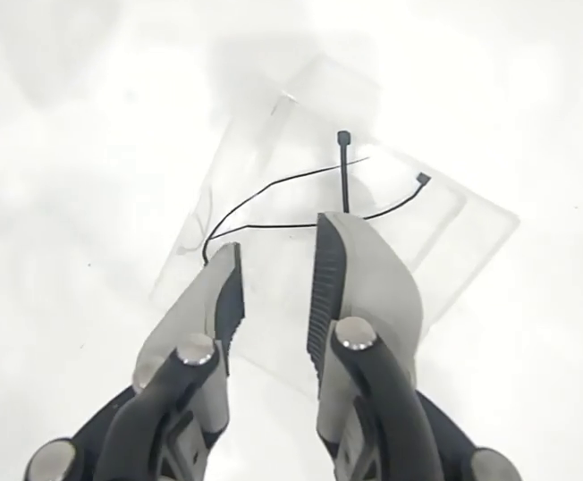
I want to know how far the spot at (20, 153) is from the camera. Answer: ~187 millimeters
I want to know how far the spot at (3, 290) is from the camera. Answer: ~211 millimeters
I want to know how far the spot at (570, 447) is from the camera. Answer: ~188 millimeters
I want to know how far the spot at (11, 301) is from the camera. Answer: ~212 millimeters
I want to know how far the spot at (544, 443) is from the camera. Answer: ~189 millimeters
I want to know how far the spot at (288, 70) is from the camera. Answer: ~160 millimeters
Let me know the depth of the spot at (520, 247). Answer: ~167 millimeters
